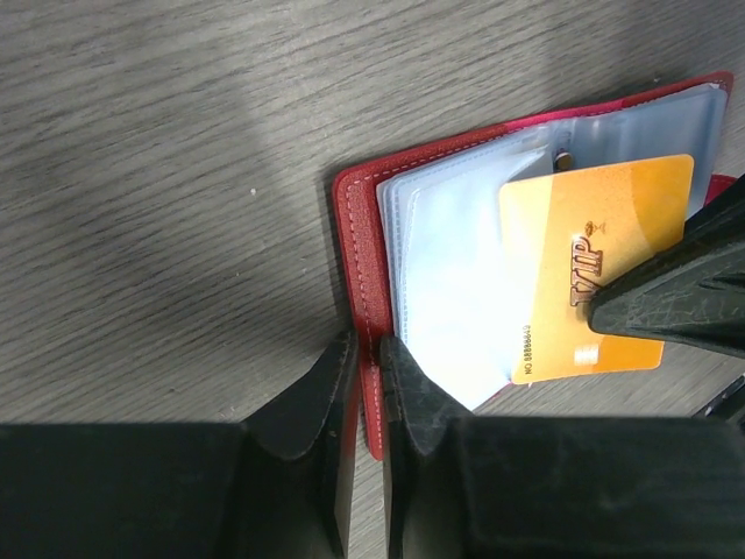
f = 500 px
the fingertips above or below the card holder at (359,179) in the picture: Below.
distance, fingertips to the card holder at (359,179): 49 millimeters.
